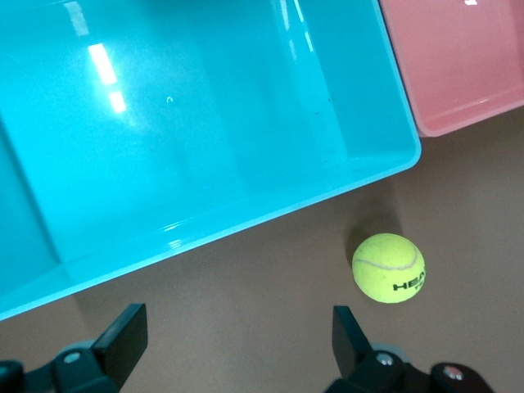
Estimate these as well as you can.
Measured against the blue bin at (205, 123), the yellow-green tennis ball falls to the right in the image.
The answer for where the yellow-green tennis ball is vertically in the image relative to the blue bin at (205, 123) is down.
